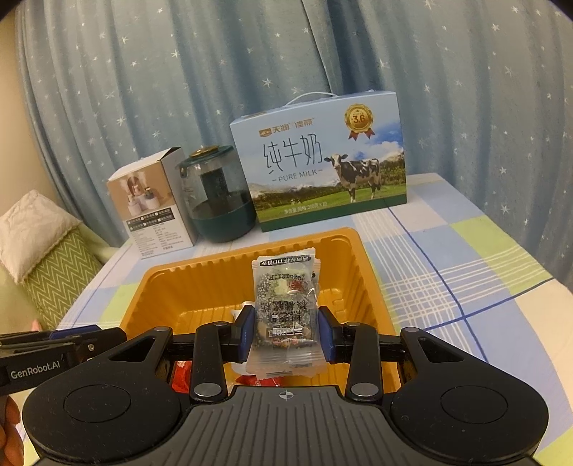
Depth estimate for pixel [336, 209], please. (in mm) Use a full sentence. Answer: Relative to the camera, pixel [336, 209] sits at a depth of 461 millimeters.
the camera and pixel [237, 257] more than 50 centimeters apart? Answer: Nope.
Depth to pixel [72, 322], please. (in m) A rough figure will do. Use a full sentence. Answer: Looking through the camera, pixel [72, 322] is about 0.37 meters away.
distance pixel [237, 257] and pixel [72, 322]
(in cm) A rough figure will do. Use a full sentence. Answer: The Euclidean distance from pixel [237, 257] to pixel [72, 322] measures 38 centimeters.
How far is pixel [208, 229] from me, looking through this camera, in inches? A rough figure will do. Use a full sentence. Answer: The range from the camera to pixel [208, 229] is 18 inches.
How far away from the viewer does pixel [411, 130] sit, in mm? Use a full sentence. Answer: Relative to the camera, pixel [411, 130] sits at a depth of 543 millimeters.
